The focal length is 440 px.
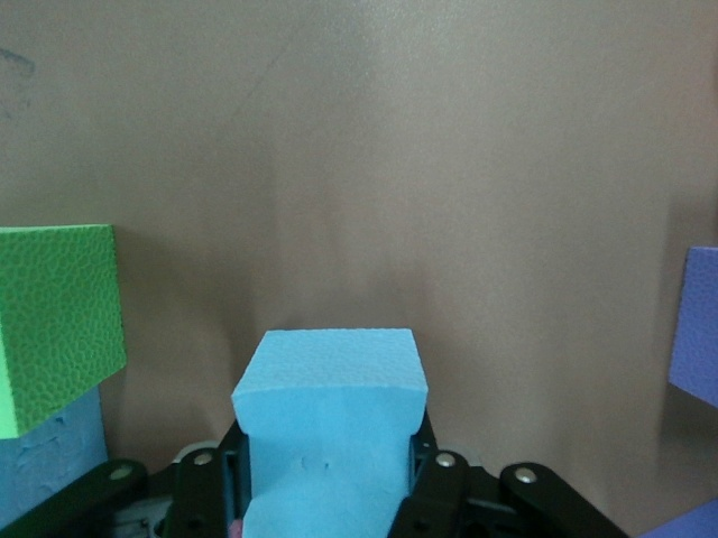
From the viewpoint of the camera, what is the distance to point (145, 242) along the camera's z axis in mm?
175

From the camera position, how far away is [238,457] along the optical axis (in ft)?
0.403

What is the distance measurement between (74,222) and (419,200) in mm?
139

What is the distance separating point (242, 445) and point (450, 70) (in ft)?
0.502

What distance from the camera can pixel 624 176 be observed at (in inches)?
6.93

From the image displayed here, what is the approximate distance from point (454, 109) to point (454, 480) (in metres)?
0.133

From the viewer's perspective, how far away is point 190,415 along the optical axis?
186 millimetres

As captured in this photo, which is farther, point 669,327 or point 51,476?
point 669,327

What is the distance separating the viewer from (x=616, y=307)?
184 millimetres

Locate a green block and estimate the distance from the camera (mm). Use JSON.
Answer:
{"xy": [56, 325], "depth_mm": 141}

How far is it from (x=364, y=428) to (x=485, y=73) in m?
0.139

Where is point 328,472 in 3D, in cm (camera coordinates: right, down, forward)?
(-1.1, 6.1, 13.2)

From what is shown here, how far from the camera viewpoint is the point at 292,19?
16.5 centimetres

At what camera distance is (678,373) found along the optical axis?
18.4cm

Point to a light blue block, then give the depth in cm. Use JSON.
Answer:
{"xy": [331, 416], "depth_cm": 12.9}

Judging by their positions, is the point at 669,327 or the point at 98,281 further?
the point at 669,327

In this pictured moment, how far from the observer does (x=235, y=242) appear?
0.578ft

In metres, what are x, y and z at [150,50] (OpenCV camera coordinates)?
(-0.081, -0.085, 0.165)
